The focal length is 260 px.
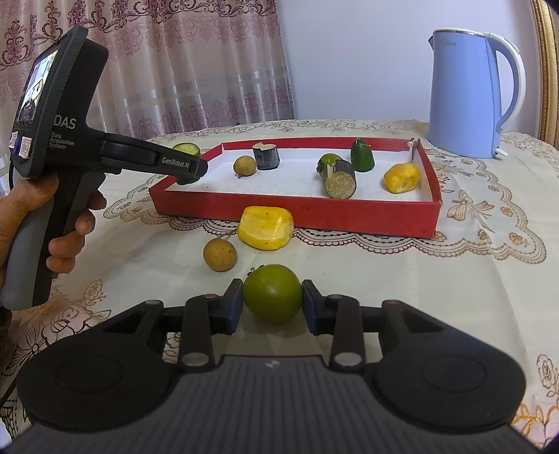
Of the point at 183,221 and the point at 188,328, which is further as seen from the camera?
the point at 183,221

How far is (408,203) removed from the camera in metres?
0.186

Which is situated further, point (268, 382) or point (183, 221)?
point (183, 221)

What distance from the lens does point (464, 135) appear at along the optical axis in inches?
13.39

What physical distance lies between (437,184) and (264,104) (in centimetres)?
126.0

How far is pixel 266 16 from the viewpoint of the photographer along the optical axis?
108.8 centimetres

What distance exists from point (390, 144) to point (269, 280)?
0.998ft

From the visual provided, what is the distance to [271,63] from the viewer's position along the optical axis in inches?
48.46

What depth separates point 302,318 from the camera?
0.514 feet

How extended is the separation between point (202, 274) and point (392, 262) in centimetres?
15.4

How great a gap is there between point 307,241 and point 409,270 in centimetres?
9.1

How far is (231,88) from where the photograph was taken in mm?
1138

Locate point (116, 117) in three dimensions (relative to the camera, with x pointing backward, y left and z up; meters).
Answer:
(-0.868, 0.630, 0.422)

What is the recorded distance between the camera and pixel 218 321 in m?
0.088

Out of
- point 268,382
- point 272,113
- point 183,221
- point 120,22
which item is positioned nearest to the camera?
point 268,382

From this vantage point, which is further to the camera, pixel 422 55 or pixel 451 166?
pixel 422 55

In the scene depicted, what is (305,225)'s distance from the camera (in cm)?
23.5

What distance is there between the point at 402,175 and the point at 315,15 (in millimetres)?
1210

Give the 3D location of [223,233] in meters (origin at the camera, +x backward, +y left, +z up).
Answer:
(-0.256, 0.047, -0.012)

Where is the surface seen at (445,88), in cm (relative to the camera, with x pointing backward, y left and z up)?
(-33.5, -30.4, 23.1)

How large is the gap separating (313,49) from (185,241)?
1263 millimetres

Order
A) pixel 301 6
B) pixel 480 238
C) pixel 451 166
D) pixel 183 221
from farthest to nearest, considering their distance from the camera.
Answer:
1. pixel 301 6
2. pixel 451 166
3. pixel 183 221
4. pixel 480 238

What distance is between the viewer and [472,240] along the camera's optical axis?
0.601 ft
